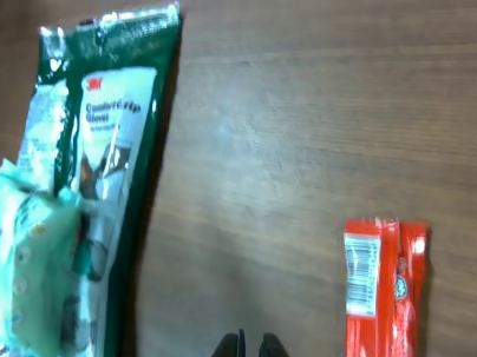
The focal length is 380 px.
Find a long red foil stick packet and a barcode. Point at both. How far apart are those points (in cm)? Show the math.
Long red foil stick packet: at (385, 242), depth: about 16.2 cm
Barcode: at (361, 245), depth: about 16.7 cm
Gap in the image plane: about 0.9 cm
Depth gap = 16.7 - 16.2 = 0.5 cm
Distance = sqrt(gap in the image plane^2 + depth gap^2) = sqrt(0.9^2 + 0.5^2) = 1.0 cm
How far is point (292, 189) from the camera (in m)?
0.193
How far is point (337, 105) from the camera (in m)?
0.186
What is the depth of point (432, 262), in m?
0.159
